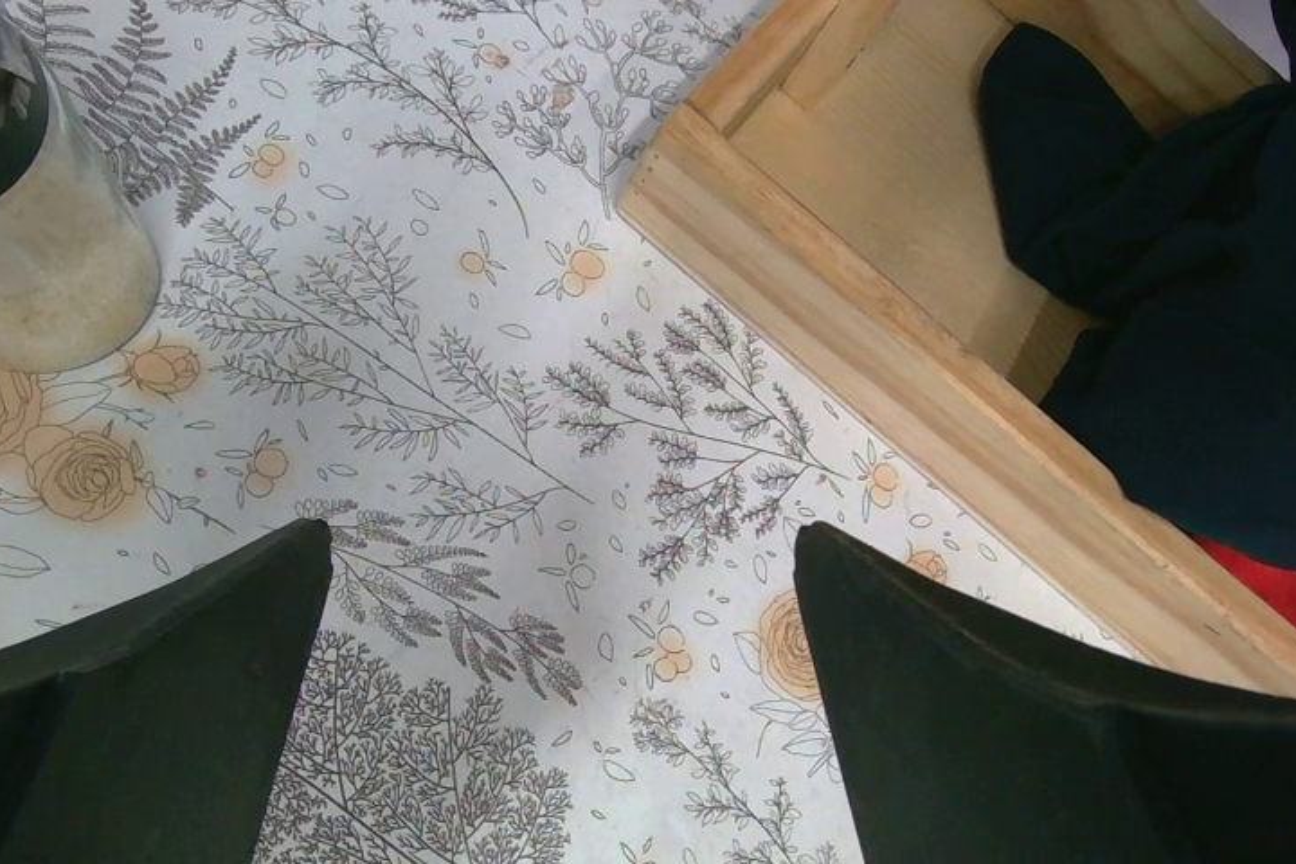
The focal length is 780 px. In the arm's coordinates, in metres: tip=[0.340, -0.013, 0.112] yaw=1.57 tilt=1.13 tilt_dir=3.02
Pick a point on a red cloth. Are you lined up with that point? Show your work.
Red cloth: at (1295, 593)
Where the gripper would land if it went straight down: (482, 578)
Offset right in the image ≈ 0.317 m
Offset up in the image ≈ -0.001 m
Image right, in the arm's axes = (cos(yaw), sin(yaw)) = (cos(1.57), sin(1.57)) = (0.001, 1.000)
Image up, in the arm's axes = (-sin(yaw), cos(yaw)) = (-1.000, 0.001)
Move = offset right * image right + offset up * image up = 0.317 * (0.001, 1.000) + (-0.001) * (-1.000, 0.001) = (0.001, 0.317) m
Goal = tip + move = (0.340, -0.013) + (0.001, 0.317) = (0.341, 0.304) m
Length of the move = sqrt(0.001^2 + 0.317^2) = 0.317 m
Lined up (within 0.02 m)? 0.317 >= 0.02, so no
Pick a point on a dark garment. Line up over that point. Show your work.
Dark garment: at (1174, 229)
Where the gripper would land if it went straight down: (482, 578)
Offset right in the image ≈ 0.246 m
Offset up in the image ≈ 0.130 m
Image right, in the arm's axes = (cos(yaw), sin(yaw)) = (cos(1.57), sin(1.57)) = (0.001, 1.000)
Image up, in the arm's axes = (-sin(yaw), cos(yaw)) = (-1.000, 0.001)
Move = offset right * image right + offset up * image up = 0.246 * (0.001, 1.000) + 0.130 * (-1.000, 0.001) = (-0.130, 0.246) m
Goal = tip + move = (0.340, -0.013) + (-0.130, 0.246) = (0.210, 0.233) m
Length of the move = sqrt((-0.130)^2 + 0.246^2) = 0.278 m
Lined up before the move (within 0.02 m)? 0.278 >= 0.02, so no
